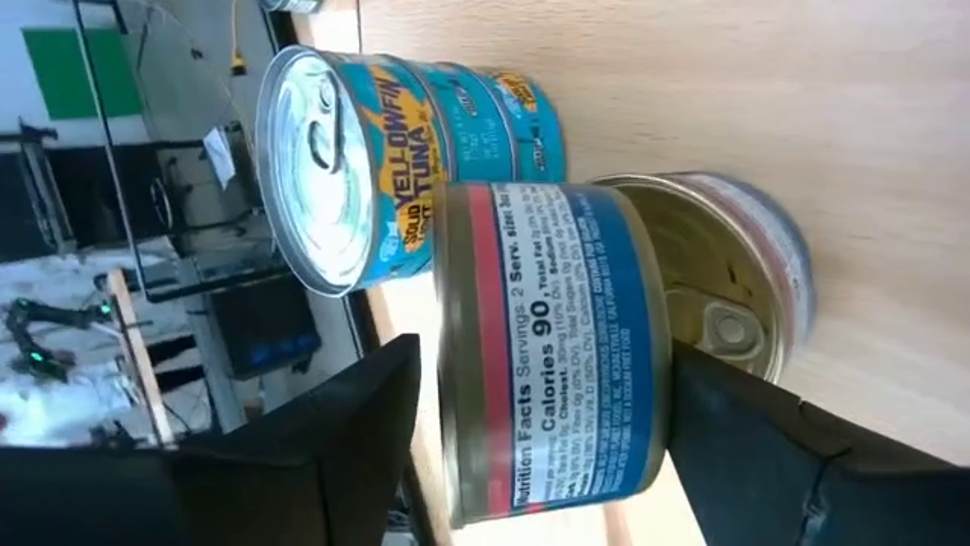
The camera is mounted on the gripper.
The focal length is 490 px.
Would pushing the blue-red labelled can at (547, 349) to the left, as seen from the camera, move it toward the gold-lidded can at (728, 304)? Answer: no
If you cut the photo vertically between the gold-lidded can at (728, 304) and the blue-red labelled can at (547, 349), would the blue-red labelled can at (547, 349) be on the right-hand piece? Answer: no
